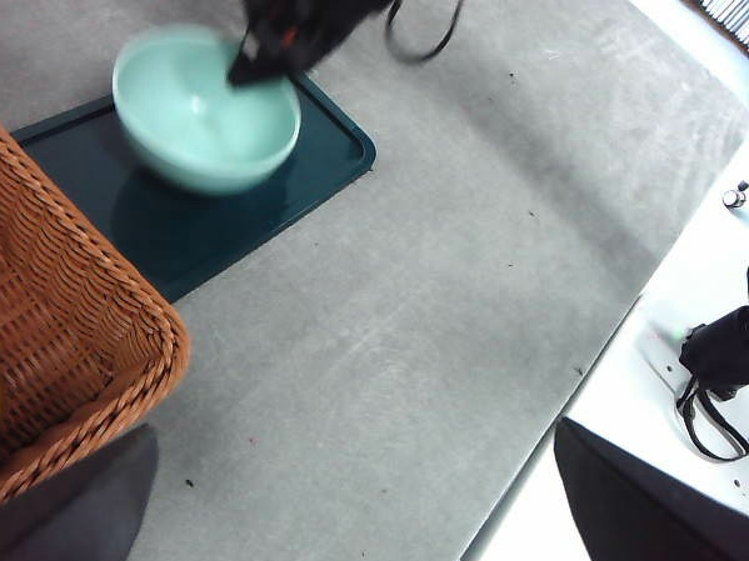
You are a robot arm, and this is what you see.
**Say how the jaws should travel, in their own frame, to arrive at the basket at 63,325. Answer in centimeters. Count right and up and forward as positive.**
[-17.8, -6.2, 20.9]

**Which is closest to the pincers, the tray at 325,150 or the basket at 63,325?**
basket

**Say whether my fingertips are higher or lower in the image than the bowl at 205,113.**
lower

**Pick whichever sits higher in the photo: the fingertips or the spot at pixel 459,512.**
the fingertips

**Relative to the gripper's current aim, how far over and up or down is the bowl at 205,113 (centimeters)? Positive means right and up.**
[-11.6, 5.3]

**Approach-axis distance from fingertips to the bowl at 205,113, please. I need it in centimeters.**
34.8

